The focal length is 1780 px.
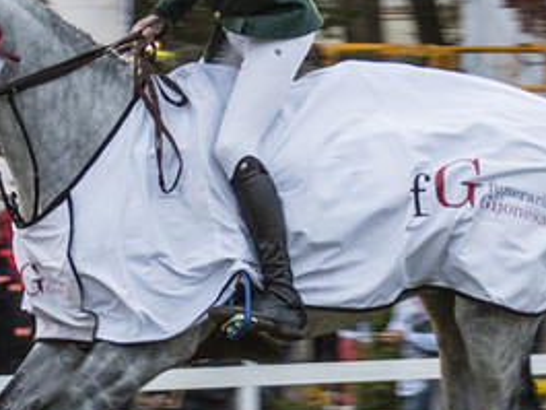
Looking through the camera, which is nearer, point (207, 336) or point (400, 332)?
point (207, 336)

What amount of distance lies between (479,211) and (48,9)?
1.70 metres

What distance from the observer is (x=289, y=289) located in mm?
5990

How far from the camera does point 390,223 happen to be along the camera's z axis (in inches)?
245

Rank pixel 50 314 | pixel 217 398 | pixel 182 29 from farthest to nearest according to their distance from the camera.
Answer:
pixel 182 29 > pixel 217 398 > pixel 50 314

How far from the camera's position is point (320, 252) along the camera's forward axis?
6.13 m

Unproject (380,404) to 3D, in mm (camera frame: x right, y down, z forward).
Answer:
(611, 1141, 10193)

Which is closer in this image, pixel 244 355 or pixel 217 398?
pixel 244 355

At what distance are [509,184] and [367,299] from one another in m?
0.73

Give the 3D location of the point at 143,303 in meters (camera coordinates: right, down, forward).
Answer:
(-0.43, 0.32, 5.84)

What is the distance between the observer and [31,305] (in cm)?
604

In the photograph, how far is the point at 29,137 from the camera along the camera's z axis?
5.96 metres

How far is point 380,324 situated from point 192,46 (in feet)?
34.5

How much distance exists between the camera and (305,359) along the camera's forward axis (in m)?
15.1

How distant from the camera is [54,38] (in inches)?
242

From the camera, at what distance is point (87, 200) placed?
19.3ft

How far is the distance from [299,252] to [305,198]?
0.19 meters

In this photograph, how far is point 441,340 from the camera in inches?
277

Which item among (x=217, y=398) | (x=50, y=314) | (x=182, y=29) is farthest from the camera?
(x=182, y=29)

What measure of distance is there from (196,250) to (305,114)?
683 millimetres

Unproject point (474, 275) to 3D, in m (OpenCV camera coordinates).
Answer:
(0.72, 0.25, 6.42)

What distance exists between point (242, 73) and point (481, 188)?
0.98 meters
